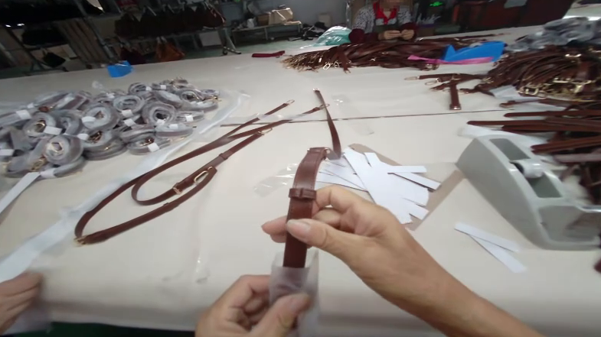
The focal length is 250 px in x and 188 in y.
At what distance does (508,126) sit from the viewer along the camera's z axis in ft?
2.139

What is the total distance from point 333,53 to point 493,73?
67.4 cm

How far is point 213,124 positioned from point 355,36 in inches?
58.08

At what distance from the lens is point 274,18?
451.7 centimetres

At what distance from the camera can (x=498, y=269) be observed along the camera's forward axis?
40.2 cm

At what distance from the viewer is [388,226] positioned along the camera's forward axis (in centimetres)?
20.3

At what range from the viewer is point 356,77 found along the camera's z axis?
103.6 cm

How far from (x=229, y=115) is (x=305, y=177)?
65.0 cm

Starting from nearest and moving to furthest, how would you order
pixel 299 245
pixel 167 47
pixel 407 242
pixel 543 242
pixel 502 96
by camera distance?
1. pixel 407 242
2. pixel 299 245
3. pixel 543 242
4. pixel 502 96
5. pixel 167 47

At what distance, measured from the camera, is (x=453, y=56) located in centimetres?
107.6

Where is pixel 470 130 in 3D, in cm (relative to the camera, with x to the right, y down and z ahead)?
(41.2, -12.9, 64.7)

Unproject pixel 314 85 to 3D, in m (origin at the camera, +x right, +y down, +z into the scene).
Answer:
(0.062, -0.461, 0.984)

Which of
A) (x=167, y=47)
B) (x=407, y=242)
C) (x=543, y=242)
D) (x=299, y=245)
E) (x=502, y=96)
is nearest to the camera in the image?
(x=407, y=242)

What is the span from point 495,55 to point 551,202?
3.357 feet

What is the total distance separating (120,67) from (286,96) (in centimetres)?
147.3

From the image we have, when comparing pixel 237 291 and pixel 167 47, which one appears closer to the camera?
pixel 237 291

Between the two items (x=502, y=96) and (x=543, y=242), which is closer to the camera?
(x=543, y=242)

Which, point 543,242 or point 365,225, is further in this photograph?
point 543,242

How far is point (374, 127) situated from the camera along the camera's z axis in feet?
2.276

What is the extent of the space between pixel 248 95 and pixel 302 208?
2.794 ft

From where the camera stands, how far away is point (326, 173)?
53.9cm

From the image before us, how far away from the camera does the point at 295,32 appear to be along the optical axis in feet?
16.590

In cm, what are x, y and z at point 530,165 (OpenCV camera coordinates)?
(34.9, -1.2, 43.3)
